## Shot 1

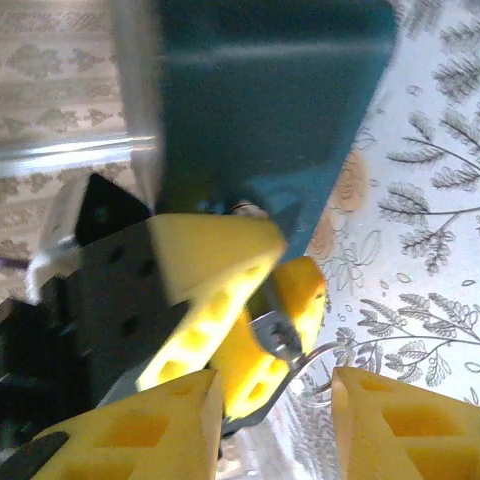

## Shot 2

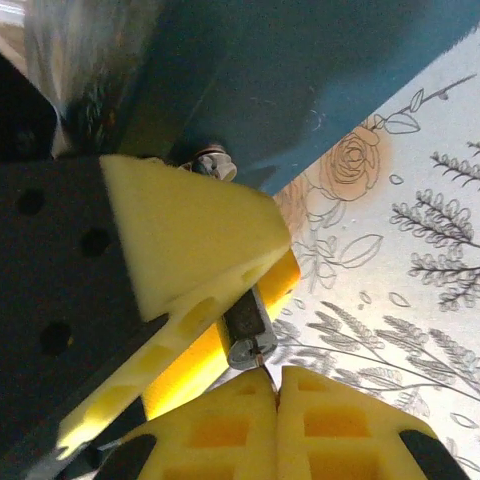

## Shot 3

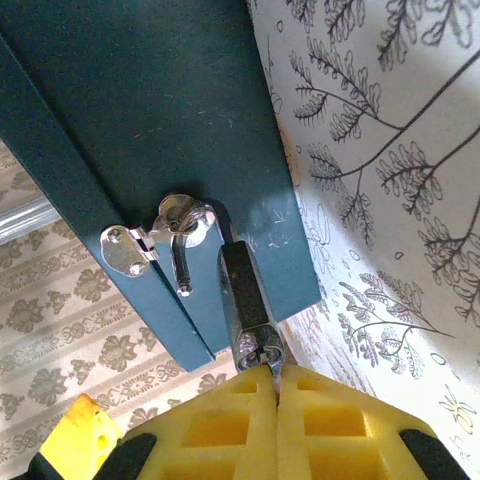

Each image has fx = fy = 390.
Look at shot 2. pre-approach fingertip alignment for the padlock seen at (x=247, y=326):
Left: 0.7 cm, up: 1.8 cm.
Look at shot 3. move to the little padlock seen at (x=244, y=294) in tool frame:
Left: 0.8 cm, up: 1.4 cm, forward: 2.0 cm.
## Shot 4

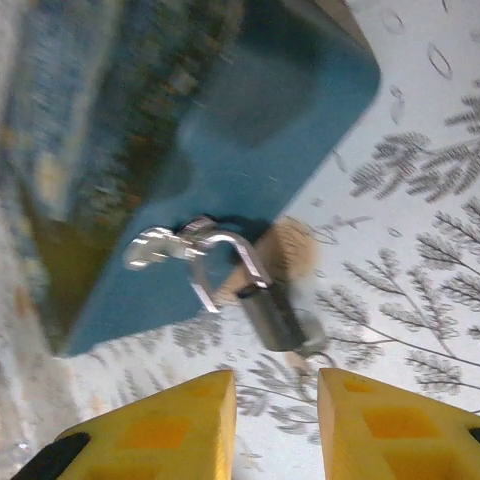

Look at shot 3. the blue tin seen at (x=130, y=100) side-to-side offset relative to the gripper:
Left: 4.0 cm.
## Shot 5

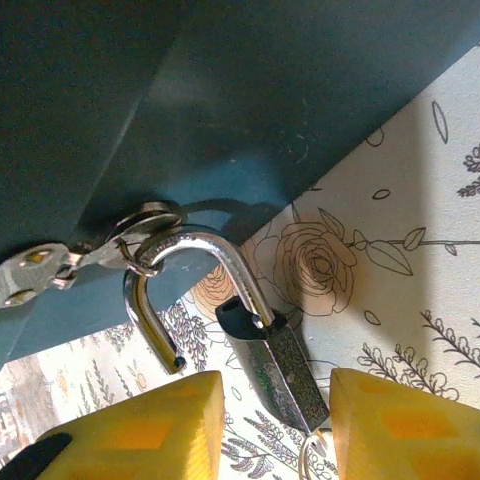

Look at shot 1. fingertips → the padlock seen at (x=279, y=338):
3.2 cm.
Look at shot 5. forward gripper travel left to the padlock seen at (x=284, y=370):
0.6 cm.
